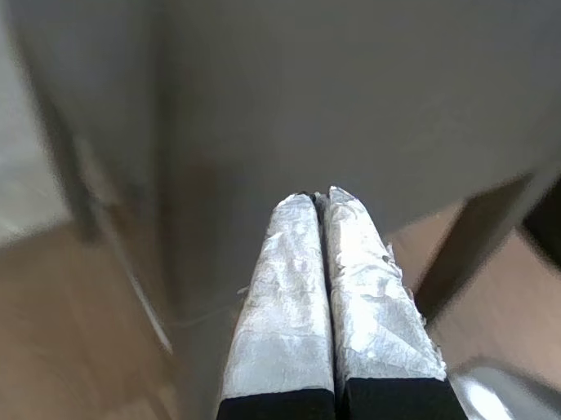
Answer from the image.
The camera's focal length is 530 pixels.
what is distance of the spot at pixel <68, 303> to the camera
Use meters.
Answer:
0.880 m
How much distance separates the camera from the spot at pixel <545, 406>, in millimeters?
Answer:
626 mm
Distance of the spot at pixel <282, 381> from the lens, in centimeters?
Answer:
8.4 cm
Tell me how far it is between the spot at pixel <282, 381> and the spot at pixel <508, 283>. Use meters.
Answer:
1.031 m
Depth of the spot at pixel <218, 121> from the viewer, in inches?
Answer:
7.7 in
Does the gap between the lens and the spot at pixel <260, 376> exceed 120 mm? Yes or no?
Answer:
no
